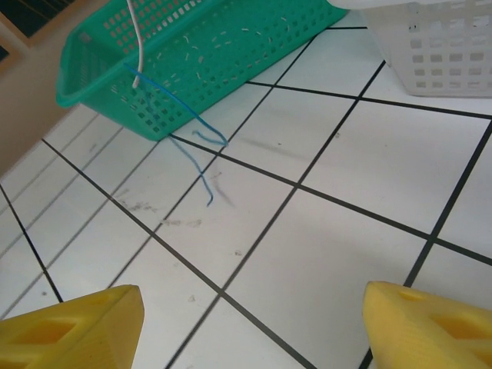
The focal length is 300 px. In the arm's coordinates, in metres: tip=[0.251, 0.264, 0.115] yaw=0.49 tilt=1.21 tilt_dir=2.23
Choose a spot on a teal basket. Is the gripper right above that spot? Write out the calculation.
Teal basket: pixel (207, 46)
Spot straight below the gripper: (330, 362)
Offset right in the image ≈ -0.053 m
Offset up in the image ≈ 0.263 m
Image right, in the arm's axes = (cos(yaw), sin(yaw)) = (cos(0.49), sin(0.49)) = (0.882, 0.471)
Image up, in the arm's axes = (-sin(yaw), cos(yaw)) = (-0.471, 0.882)
Move = offset right * image right + offset up * image up = -0.053 * (0.882, 0.471) + 0.263 * (-0.471, 0.882) = (-0.171, 0.207) m
Target = tip + move = (0.251, 0.264) + (-0.171, 0.207) = (0.080, 0.471) m
Distance to move = sqrt((-0.171)^2 + 0.207^2) = 0.268 m
Lined up (within 0.02 m)? 0.268 >= 0.02, so no
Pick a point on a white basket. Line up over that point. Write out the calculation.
White basket: pixel (434, 41)
Spot straight below the gripper: (330, 362)
Offset right in the image ≈ 0.105 m
Offset up in the image ≈ 0.146 m
Image right, in the arm's axes = (cos(yaw), sin(yaw)) = (cos(0.49), sin(0.49)) = (0.882, 0.471)
Image up, in the arm's axes = (-sin(yaw), cos(yaw)) = (-0.471, 0.882)
Move = offset right * image right + offset up * image up = 0.105 * (0.882, 0.471) + 0.146 * (-0.471, 0.882) = (0.024, 0.178) m
Target = tip + move = (0.251, 0.264) + (0.024, 0.178) = (0.275, 0.442) m
Distance to move = sqrt(0.024^2 + 0.178^2) = 0.180 m
Lined up already (within 0.02 m)? 0.180 >= 0.02, so no
